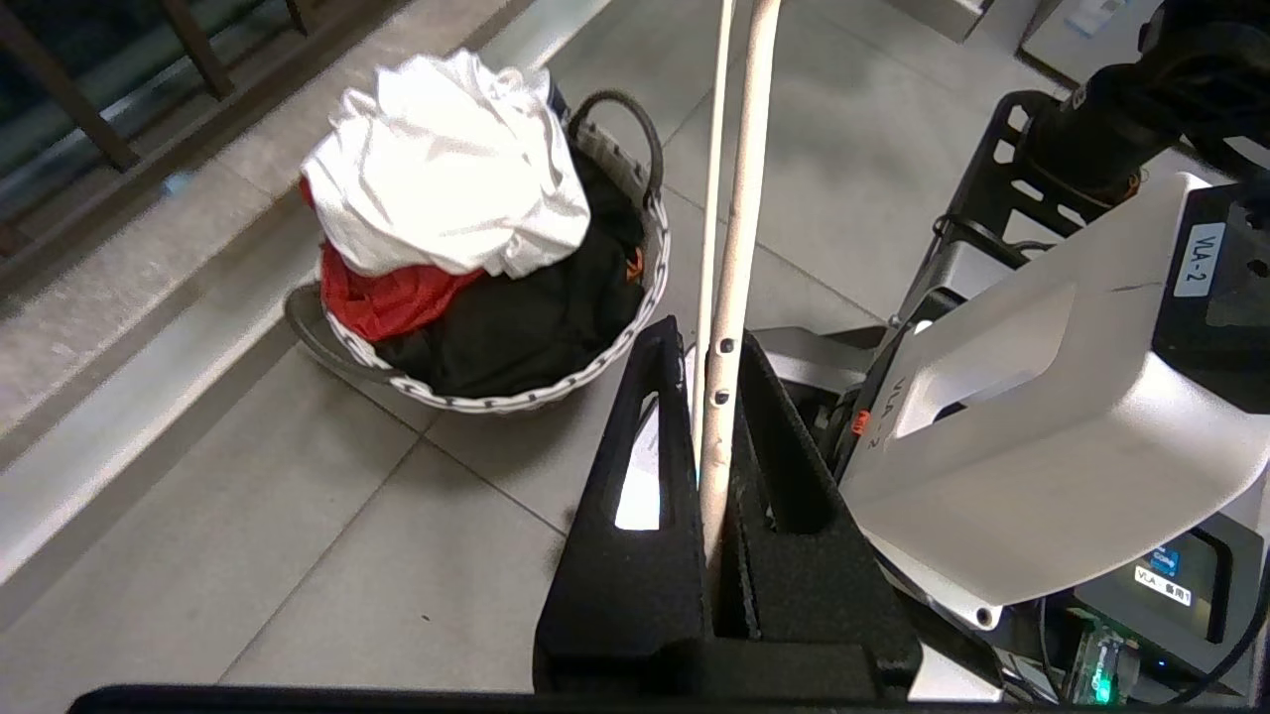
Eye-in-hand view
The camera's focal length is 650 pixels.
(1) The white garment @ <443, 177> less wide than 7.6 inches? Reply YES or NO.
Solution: NO
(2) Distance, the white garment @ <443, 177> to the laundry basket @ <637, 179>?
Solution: ~9.2 inches
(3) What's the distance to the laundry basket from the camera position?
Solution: The camera is 28.9 inches from the laundry basket.
